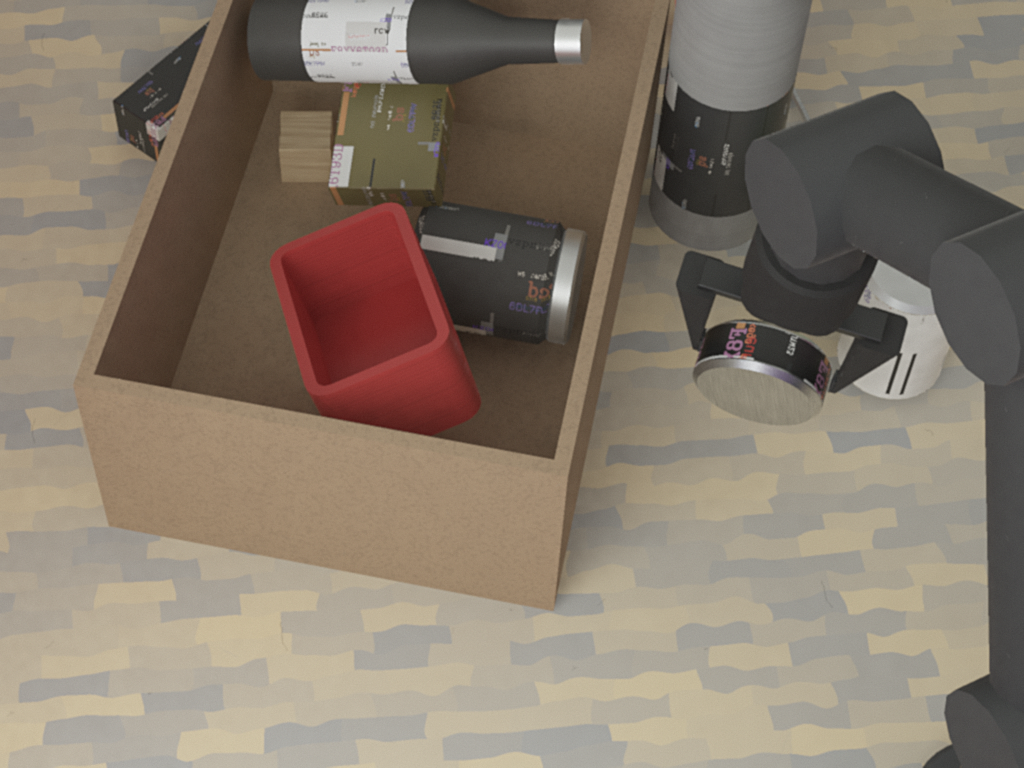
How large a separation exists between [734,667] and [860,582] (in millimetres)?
108

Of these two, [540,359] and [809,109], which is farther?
[809,109]

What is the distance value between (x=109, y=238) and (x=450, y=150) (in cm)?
26.0

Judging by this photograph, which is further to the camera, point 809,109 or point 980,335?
point 809,109

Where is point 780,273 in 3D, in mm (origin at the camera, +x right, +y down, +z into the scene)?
(149, -61, 1172)

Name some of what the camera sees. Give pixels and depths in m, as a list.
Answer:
- jar (504,271): 1.427 m
- bin (372,322): 1.410 m

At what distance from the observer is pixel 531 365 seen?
1482 millimetres

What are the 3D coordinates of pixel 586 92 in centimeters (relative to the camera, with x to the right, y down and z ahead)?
(5.4, -21.3, 154.6)

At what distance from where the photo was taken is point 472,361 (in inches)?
58.35

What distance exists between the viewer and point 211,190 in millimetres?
1476

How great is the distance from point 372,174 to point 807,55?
0.406 metres

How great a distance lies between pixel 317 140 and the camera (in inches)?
60.62

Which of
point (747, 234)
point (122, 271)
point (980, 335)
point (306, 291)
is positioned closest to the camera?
point (980, 335)

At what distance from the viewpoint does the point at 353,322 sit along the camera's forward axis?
4.643 ft

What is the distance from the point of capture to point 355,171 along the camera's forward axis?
1.444 meters

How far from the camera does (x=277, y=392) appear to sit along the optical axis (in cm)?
146.3

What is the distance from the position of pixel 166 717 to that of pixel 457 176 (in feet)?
1.547

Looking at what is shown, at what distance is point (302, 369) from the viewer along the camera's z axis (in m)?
1.305
